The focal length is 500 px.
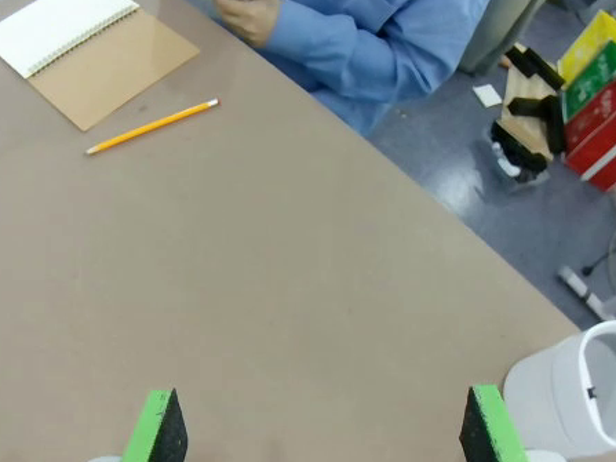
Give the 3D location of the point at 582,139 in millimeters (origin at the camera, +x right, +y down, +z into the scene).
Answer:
(1237, -429, 2018)

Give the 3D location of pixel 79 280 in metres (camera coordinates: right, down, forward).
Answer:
(-0.236, 0.048, 0.478)

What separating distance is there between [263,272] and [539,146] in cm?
195.1

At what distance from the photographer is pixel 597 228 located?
2020 mm

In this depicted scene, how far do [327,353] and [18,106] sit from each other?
19.18 inches

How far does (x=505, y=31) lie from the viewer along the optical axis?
1939 millimetres

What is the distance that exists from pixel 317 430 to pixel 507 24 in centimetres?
199.0

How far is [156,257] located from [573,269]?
184.5 centimetres

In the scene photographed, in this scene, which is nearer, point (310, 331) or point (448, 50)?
point (310, 331)

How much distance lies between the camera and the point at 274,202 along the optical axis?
22.76 inches

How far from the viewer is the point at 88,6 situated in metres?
0.657

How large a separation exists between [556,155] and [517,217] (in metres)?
0.465

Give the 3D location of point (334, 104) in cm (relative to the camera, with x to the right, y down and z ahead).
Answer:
(4.0, -20.1, 77.6)

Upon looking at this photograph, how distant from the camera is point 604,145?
6.403 feet

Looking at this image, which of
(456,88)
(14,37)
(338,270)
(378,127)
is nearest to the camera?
(338,270)

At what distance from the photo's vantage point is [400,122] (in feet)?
6.469

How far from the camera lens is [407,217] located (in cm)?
61.5

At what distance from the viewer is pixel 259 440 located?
45.0cm

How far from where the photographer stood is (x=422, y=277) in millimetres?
579

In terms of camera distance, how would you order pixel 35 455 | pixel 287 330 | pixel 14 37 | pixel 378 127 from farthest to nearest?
pixel 378 127, pixel 14 37, pixel 287 330, pixel 35 455

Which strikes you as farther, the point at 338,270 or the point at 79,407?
the point at 338,270

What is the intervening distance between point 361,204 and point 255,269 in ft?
0.523

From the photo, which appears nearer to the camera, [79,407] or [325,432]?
[79,407]
